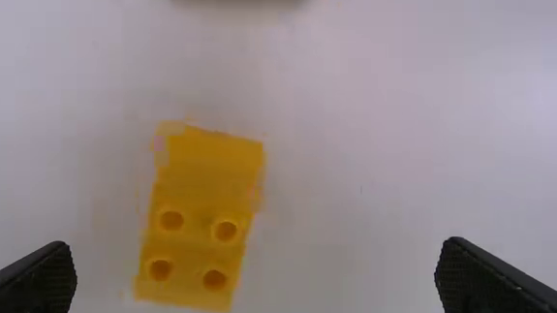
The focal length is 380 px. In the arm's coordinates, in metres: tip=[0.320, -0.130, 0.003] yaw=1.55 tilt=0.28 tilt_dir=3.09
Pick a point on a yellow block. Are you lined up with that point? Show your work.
Yellow block: at (199, 216)
Spot straight below the gripper: (256, 229)
Error right in the picture: about -0.017 m
Error up in the picture: about 0.006 m
Picture right, in the arm's axes = (cos(yaw), sin(yaw)) = (cos(1.55), sin(1.55)) = (0.021, 1.000)
Picture up, in the arm's axes = (-sin(yaw), cos(yaw)) = (-1.000, 0.021)
Move = error right * picture right + error up * picture up = -0.017 * (0.021, 1.000) + 0.006 * (-1.000, 0.021) = (-0.006, -0.017) m
New position = tip + move = (0.320, -0.130) + (-0.006, -0.017) = (0.314, -0.147) m
Distance to move = sqrt((-0.006)^2 + (-0.017)^2) = 0.018 m
Lined up (within 0.02 m)? 0.018 < 0.02, so yes
